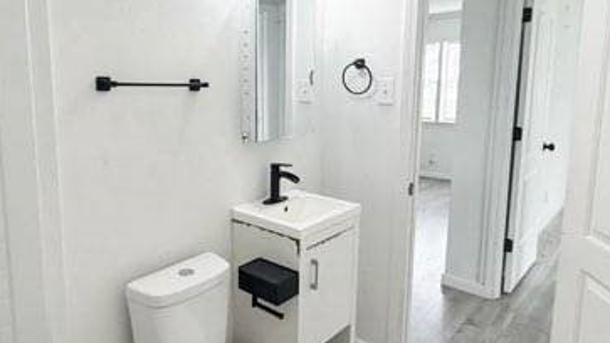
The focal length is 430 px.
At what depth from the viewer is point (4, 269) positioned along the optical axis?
3.73ft

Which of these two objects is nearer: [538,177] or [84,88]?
[84,88]

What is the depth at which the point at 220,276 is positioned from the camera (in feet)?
5.25

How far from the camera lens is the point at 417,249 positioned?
3.97 m

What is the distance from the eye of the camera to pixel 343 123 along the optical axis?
2.33m

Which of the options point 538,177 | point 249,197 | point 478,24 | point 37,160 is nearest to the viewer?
point 37,160

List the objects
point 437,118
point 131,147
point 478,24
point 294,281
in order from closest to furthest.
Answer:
1. point 131,147
2. point 294,281
3. point 478,24
4. point 437,118

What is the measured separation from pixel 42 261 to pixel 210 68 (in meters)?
0.94

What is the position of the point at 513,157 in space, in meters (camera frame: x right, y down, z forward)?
(1.25, -0.11, 3.00)

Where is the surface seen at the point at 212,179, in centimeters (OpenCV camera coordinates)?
(-40, 3, 179)

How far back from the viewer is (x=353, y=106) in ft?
7.46

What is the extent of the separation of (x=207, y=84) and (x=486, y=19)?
6.51 ft

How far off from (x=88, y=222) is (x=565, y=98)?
3865 millimetres

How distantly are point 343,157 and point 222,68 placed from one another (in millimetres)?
882

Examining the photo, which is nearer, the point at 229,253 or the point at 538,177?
the point at 229,253

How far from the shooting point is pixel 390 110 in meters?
2.15

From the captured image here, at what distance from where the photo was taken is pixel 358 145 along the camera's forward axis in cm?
230

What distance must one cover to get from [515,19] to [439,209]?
2.78 metres

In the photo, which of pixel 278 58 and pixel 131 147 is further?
pixel 278 58

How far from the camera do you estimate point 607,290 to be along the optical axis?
1577 millimetres

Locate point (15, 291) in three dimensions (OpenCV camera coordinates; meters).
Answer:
(-0.85, 0.36, 1.17)

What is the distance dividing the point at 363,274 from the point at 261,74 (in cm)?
118

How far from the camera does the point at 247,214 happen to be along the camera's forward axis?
1.86 meters
